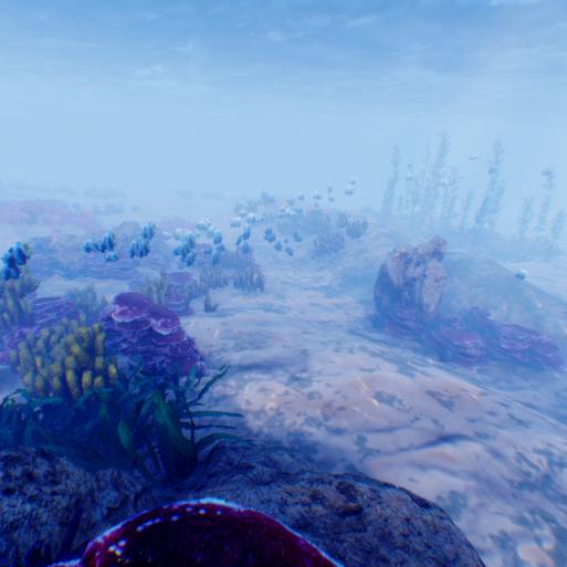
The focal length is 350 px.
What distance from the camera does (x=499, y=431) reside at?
514 cm

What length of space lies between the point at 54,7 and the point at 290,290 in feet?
70.6

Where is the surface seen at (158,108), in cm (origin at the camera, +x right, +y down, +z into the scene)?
(-2242, -3128, 5961)

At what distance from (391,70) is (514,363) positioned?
26.7 metres

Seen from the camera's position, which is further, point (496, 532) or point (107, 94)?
point (107, 94)

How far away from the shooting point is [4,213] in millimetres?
17263

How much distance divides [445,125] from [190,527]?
229 feet

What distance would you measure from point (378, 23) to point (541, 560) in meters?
23.3

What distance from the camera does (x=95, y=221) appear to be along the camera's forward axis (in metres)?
20.5

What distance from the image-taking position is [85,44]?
25.1 meters

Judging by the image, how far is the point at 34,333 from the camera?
23.9 feet

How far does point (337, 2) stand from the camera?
1685 cm

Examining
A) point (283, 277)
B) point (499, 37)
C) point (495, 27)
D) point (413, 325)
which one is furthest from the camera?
point (499, 37)

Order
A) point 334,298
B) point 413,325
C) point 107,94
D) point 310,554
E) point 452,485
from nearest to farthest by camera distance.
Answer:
point 310,554
point 452,485
point 413,325
point 334,298
point 107,94

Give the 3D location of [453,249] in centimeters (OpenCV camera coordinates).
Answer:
(1132, -240, 2466)

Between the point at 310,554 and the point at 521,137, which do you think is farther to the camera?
the point at 521,137

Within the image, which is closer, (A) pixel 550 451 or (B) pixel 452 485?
(B) pixel 452 485

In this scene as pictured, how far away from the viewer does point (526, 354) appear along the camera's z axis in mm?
10020

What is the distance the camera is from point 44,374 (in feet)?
19.5

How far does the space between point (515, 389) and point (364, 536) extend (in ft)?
27.3

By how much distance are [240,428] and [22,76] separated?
172 feet

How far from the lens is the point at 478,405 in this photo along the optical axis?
5.73m

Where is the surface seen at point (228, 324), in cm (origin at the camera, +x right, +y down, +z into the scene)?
(-145, 102, 906)
